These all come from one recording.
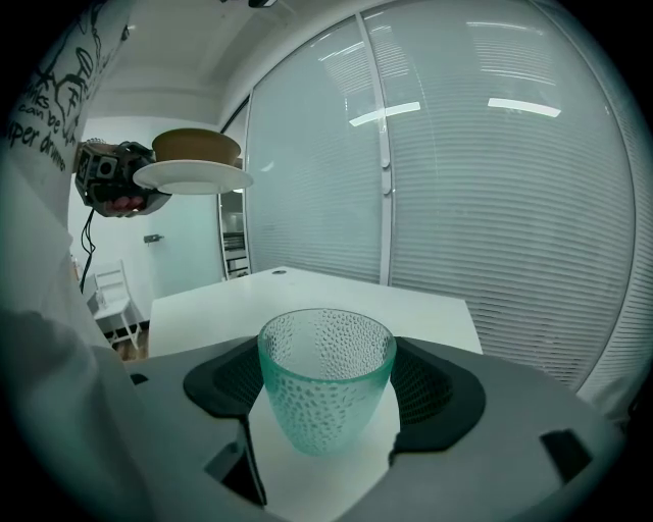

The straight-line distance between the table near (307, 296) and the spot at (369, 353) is 369 millimeters.
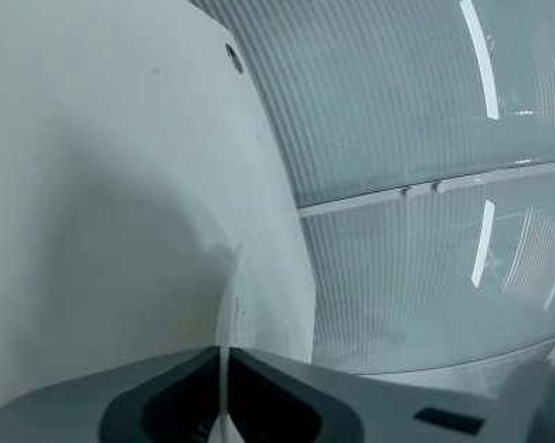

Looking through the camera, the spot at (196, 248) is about 155 millimeters away.
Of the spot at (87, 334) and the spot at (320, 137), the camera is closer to the spot at (87, 334).
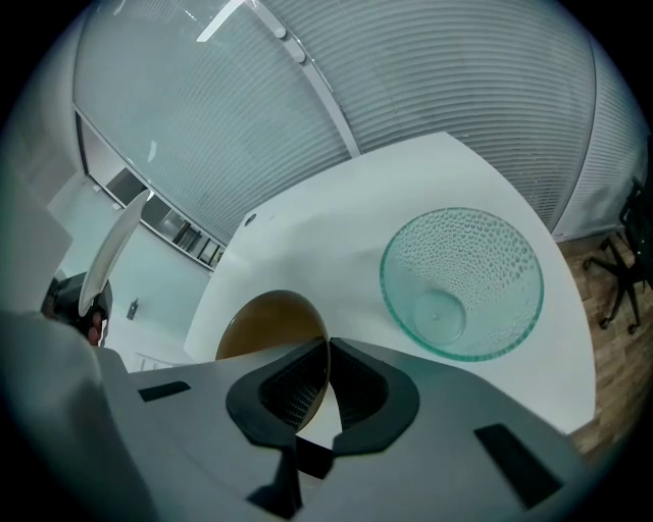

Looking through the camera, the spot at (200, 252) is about 1737 millimeters away.
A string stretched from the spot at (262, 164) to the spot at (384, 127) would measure 472 millimeters.
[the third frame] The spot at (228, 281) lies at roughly 390 millimeters from the camera.
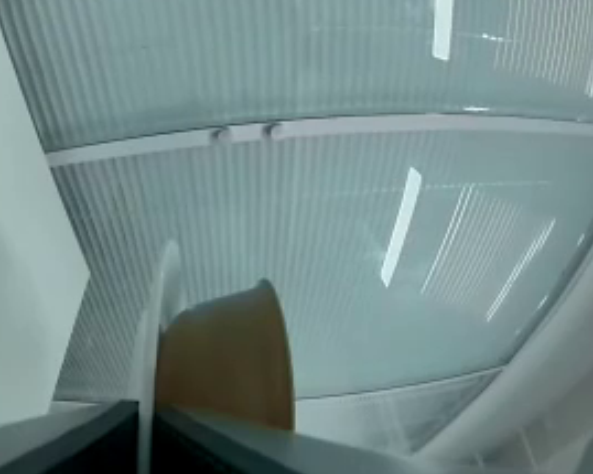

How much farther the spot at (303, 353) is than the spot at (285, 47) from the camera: 561 millimeters.
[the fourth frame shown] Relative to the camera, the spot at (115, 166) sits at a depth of 592 millimeters.
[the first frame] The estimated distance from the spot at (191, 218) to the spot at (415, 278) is 2205 millimeters.
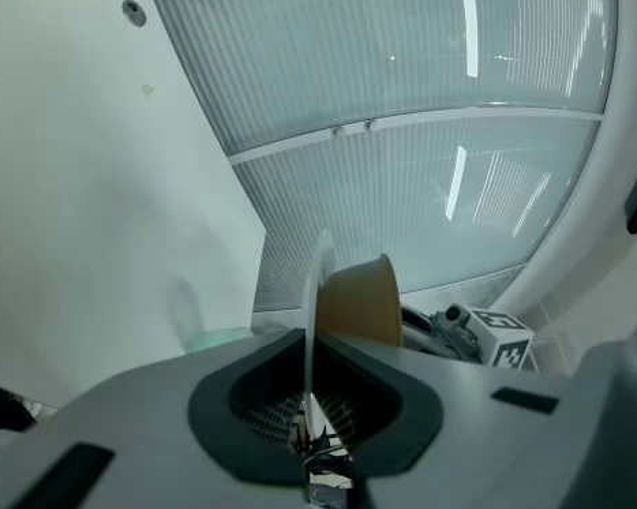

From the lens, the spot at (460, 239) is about 871 millimeters away.
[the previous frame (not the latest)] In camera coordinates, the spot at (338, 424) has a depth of 1570 millimeters.
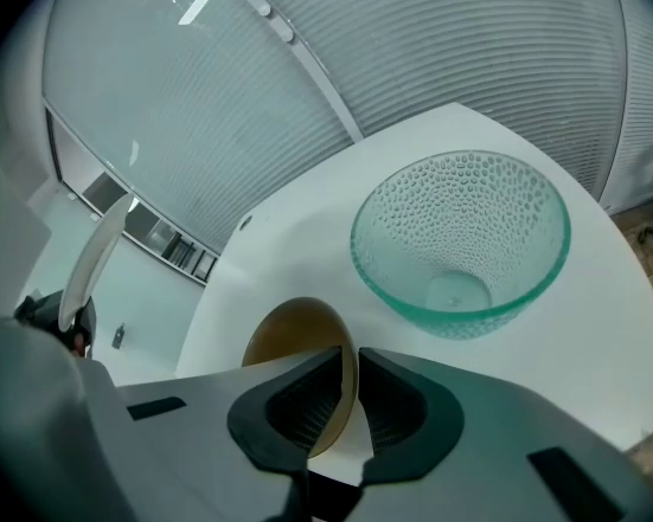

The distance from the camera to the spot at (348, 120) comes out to 418 millimeters.
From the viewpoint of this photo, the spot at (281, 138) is 519 millimeters away.
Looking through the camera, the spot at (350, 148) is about 422 millimeters away.
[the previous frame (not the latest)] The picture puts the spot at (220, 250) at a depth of 433 millimeters.
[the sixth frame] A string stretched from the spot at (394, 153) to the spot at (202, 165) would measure 745 millimeters.
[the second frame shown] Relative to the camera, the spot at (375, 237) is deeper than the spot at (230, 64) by 389 millimeters.
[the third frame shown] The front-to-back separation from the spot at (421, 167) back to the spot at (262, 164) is 298 millimeters.
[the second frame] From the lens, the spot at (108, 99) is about 97 millimeters away.
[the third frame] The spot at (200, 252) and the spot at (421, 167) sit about 2403 millimeters from each other.
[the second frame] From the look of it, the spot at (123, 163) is 104 millimeters from the camera.
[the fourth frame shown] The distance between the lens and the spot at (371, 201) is 816 millimeters.
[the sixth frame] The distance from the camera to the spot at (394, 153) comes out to 282 millimeters.
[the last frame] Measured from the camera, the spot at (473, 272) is 111 millimeters away.
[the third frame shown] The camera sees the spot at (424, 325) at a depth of 125 millimeters.
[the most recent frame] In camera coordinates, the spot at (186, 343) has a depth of 416 millimeters.
